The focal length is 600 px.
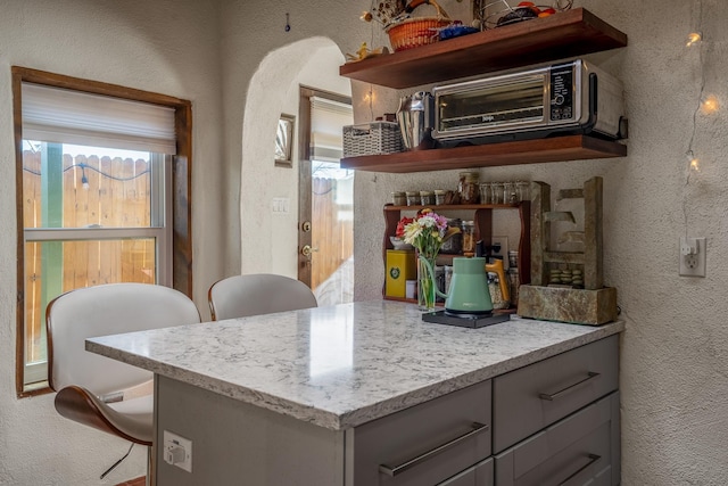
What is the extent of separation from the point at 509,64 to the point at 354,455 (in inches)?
60.9

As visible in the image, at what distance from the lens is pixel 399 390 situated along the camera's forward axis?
1127 millimetres

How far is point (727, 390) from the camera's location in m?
1.73

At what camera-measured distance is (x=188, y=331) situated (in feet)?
5.69

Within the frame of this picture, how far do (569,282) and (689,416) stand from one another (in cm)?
52

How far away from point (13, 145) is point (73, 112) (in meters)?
0.35

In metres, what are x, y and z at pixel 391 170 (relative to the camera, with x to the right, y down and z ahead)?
(0.11, -0.29, 2.37)

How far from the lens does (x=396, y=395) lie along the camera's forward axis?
3.61 ft

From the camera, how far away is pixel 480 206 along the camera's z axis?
82.8 inches

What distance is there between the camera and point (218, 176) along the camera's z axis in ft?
10.7

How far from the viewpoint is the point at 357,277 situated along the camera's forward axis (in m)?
2.64

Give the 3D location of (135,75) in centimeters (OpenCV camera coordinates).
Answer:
(-110, -80, 289)

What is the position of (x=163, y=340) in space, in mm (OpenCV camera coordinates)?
(-535, 261, 1601)

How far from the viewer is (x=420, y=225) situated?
2008 mm

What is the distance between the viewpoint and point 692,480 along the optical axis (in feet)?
5.92

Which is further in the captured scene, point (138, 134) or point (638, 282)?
point (138, 134)

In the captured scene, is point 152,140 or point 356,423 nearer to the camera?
point 356,423

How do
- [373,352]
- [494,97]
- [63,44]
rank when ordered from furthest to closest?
[63,44] → [494,97] → [373,352]

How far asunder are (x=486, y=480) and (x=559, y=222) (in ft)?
3.38

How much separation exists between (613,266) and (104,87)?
2303 millimetres

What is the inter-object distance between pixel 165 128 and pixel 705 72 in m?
2.43

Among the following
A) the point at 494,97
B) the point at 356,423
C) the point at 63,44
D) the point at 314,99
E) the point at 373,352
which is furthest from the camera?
the point at 314,99
